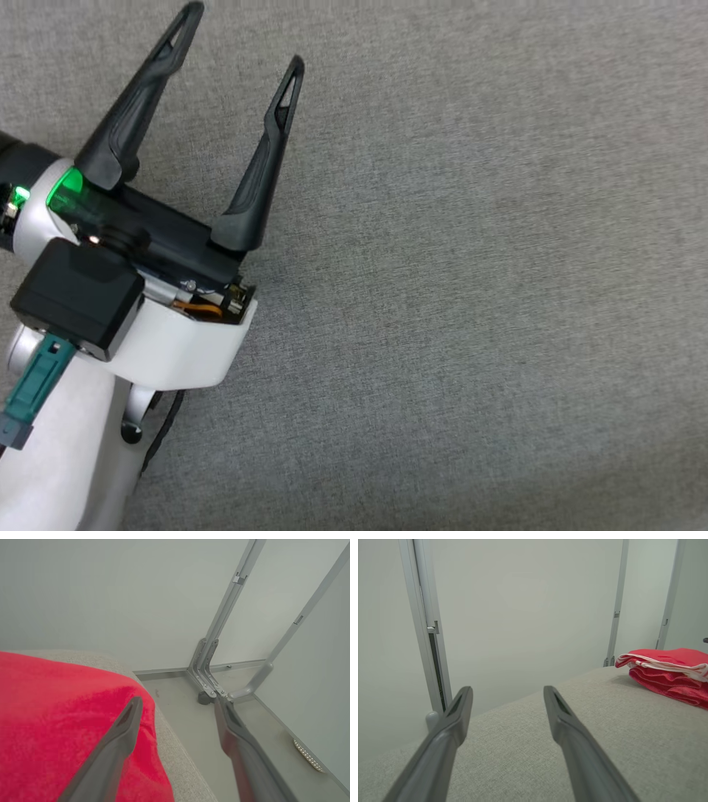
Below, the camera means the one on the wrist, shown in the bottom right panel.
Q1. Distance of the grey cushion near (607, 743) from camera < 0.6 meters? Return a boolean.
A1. True

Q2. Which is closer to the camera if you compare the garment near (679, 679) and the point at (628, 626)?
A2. garment near (679, 679)

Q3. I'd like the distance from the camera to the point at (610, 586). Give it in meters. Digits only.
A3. 1.050

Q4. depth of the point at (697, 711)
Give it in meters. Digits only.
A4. 0.326

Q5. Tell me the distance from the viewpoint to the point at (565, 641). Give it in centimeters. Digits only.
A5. 88.2

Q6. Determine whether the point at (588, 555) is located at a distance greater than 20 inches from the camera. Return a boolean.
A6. True

